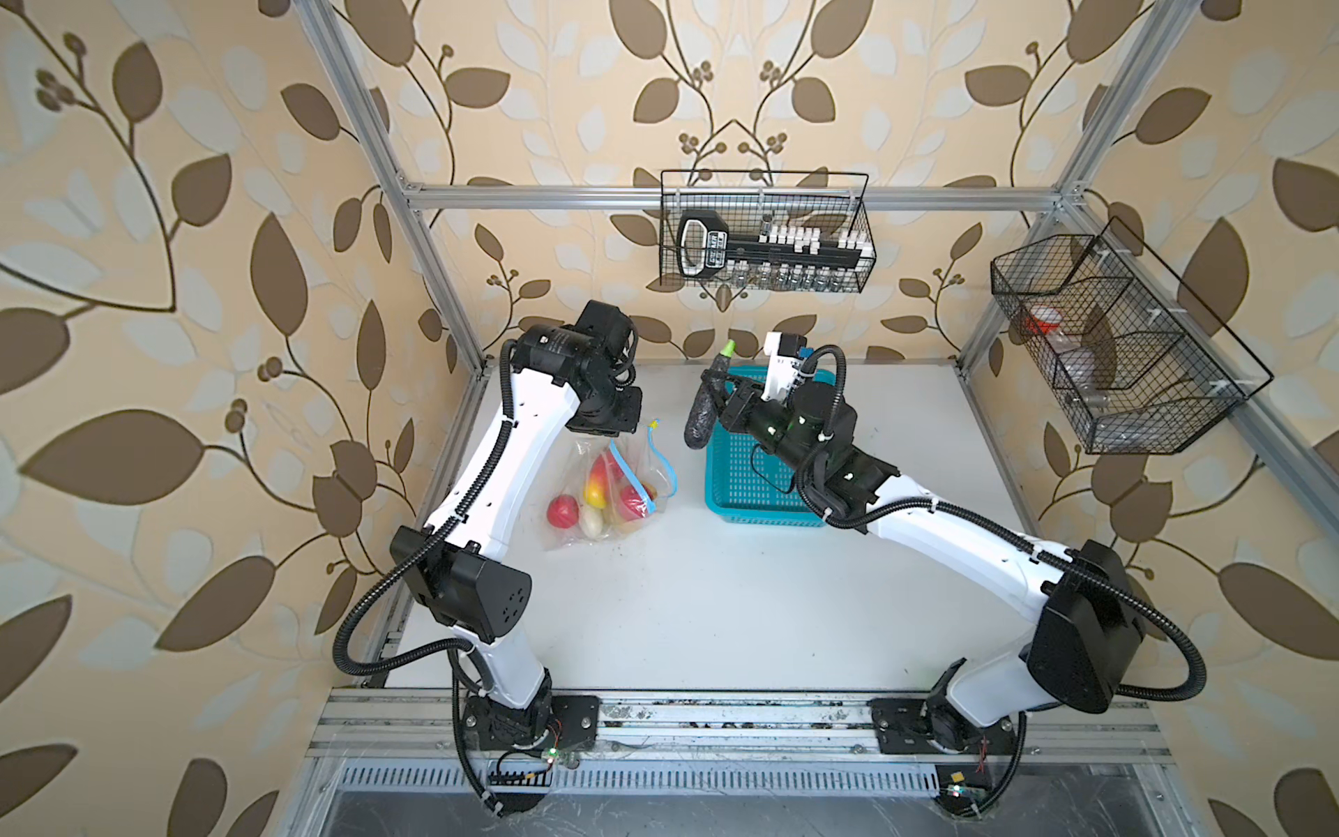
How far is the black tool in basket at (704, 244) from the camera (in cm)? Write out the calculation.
Opposite edges: (704, 209), (704, 278)
Physical span ≈ 11.6 cm
Span in the image = 278 - 209 = 69 px
Focal length ≈ 510 px
Distance from the camera = focal length × physical span / span in the image = 510 × 11.6 / 69 = 85.7 cm
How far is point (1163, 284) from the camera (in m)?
0.750
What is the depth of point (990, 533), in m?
0.484
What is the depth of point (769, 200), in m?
0.920
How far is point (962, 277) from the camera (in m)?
1.081
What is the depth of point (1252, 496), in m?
0.641
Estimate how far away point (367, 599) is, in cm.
39.9
